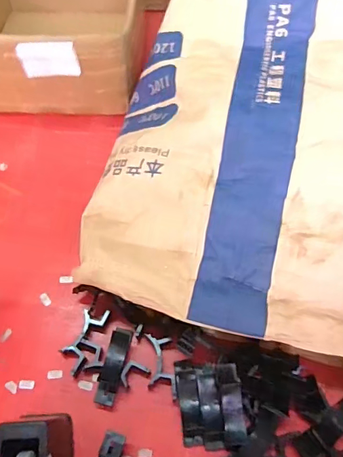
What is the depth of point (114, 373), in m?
0.535
